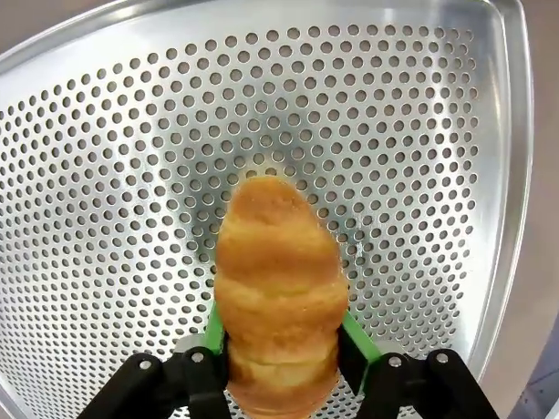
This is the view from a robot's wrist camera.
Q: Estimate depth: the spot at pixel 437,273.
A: Estimated at 16.0 cm.
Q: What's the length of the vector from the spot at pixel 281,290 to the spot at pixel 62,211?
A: 11.4 cm or so.
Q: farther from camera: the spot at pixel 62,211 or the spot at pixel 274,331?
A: It would be the spot at pixel 62,211.
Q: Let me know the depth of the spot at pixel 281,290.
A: The depth is 10.5 cm.
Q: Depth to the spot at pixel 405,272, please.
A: 15.8 cm, roughly.
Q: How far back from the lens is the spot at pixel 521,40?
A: 11.0 cm or so.
